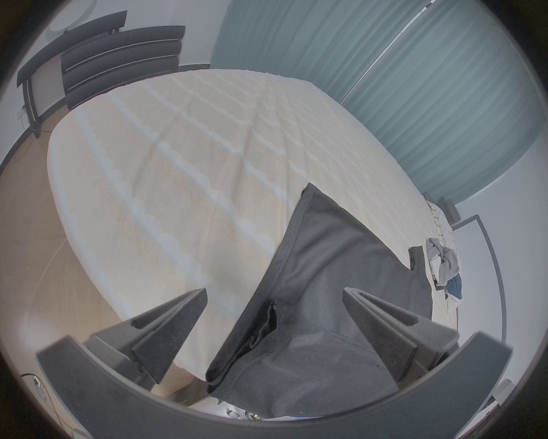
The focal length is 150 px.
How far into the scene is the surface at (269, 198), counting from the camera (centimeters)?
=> 20.3 cm.
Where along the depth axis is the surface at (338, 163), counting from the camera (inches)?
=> 13.7 in.
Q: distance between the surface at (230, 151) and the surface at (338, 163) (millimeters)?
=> 274 mm.
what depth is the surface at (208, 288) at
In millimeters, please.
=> 126 mm.
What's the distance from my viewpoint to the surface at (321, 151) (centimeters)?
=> 33.3 cm.
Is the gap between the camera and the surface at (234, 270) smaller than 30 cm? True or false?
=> True.
